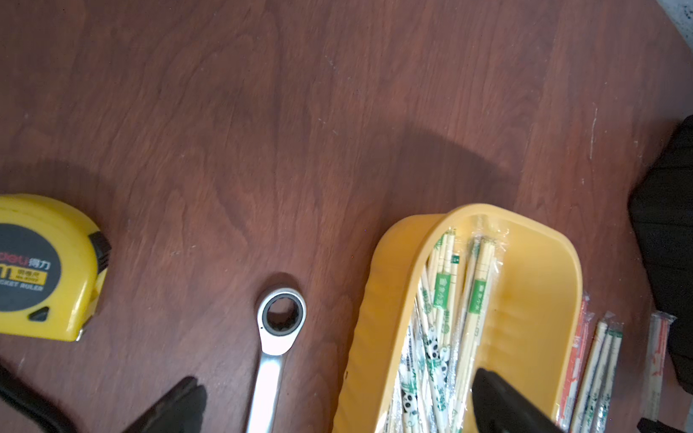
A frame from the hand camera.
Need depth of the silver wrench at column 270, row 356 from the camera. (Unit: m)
0.182 meters.
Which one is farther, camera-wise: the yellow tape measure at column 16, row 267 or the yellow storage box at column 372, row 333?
The yellow storage box.
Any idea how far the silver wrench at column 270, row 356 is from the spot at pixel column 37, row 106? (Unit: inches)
6.8 inches.
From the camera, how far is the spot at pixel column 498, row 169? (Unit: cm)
26.2 centimeters.
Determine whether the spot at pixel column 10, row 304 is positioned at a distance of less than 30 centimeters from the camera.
Yes.
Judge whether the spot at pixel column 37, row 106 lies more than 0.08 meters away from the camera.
Yes.
